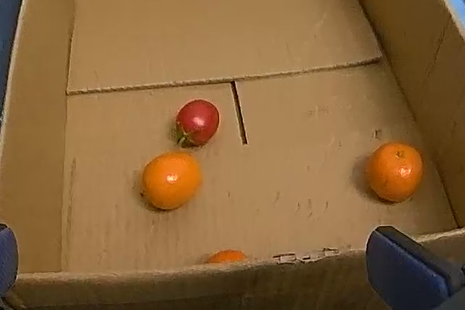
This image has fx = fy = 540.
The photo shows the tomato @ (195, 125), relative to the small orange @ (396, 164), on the left.
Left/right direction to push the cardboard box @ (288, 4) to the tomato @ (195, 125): left.
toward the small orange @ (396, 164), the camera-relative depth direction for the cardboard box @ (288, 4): closer
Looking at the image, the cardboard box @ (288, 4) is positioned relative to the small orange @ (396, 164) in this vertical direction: up.
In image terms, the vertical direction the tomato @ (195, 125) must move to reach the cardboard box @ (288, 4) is up.
